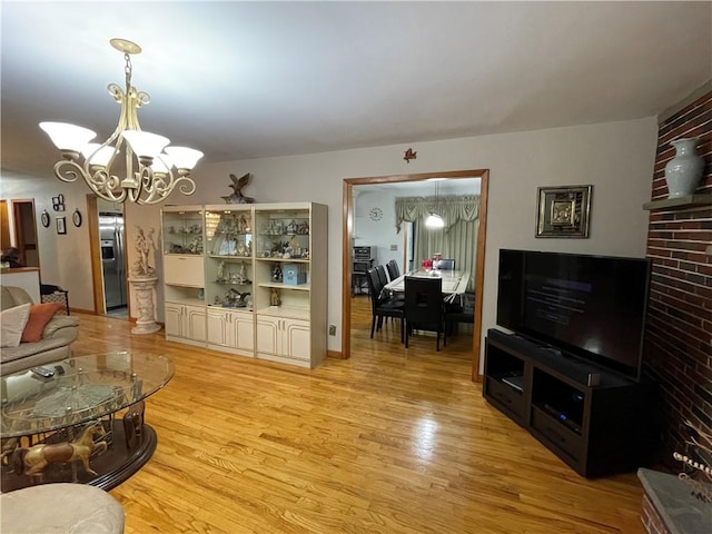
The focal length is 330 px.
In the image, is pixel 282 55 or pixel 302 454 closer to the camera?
pixel 282 55

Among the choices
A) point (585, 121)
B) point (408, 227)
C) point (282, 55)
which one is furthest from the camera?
point (408, 227)

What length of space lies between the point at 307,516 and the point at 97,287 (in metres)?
5.76

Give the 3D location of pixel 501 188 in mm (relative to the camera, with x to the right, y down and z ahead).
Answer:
(1329, -718, 2996)

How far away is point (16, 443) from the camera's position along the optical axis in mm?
1846

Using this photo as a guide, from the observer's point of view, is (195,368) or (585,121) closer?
(585,121)

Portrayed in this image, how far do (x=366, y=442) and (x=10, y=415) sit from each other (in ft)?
6.80

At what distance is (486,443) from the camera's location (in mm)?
2307

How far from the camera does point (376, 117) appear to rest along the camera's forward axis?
8.29 feet

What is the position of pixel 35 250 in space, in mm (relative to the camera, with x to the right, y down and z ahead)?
(-6250, -314, 6375)

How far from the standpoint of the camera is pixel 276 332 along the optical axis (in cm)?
369

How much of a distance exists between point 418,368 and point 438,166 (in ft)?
7.01

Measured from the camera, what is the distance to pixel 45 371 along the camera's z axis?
7.50ft

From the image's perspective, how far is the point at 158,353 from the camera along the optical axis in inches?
153

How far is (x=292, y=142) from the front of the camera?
3.29 meters

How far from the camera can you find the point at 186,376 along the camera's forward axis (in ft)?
10.8

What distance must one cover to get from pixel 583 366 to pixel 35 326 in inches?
179

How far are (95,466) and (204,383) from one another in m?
1.23

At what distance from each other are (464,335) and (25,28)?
4.95m

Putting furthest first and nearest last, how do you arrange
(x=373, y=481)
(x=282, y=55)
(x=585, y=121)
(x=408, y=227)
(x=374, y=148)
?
(x=408, y=227), (x=374, y=148), (x=585, y=121), (x=373, y=481), (x=282, y=55)

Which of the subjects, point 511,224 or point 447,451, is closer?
point 447,451

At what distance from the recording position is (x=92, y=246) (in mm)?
5469

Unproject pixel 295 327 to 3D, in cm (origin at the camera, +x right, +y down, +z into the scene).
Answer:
(-66, 66, 358)
